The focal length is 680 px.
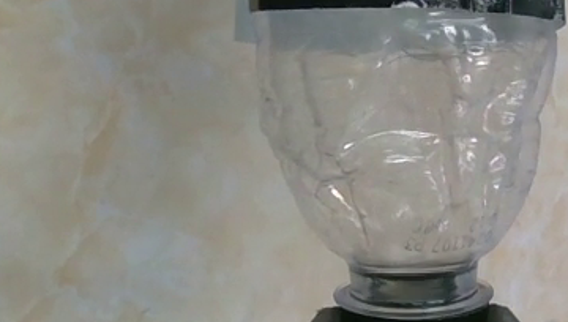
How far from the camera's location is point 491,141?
112 mm

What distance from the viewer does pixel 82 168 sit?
0.766ft

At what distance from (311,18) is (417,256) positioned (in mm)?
43

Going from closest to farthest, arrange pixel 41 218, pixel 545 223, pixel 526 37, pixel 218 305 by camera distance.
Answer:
pixel 526 37 < pixel 41 218 < pixel 218 305 < pixel 545 223

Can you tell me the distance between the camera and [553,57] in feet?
0.387

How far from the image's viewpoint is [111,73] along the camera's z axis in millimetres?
237

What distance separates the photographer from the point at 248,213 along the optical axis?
0.269m

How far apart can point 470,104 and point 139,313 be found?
170 millimetres

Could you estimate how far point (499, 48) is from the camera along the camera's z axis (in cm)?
10.9

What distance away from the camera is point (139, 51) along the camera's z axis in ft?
0.792

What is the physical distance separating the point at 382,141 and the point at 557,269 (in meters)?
0.339

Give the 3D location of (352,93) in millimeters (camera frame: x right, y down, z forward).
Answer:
(11, -11, 111)

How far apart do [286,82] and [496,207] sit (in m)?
0.042

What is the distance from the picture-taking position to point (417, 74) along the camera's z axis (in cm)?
10.9

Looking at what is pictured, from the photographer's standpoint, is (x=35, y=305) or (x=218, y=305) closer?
(x=35, y=305)

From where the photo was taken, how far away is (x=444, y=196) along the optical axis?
11.3 centimetres

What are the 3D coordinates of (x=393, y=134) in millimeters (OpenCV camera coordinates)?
(18, -4, 112)

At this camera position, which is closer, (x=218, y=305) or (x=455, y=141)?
(x=455, y=141)

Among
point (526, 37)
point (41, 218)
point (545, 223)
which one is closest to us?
point (526, 37)

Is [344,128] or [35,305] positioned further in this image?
[35,305]

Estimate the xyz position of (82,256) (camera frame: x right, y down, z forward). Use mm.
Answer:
(-63, 31, 235)

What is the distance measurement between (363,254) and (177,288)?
0.485 ft

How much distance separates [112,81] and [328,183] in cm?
13.7
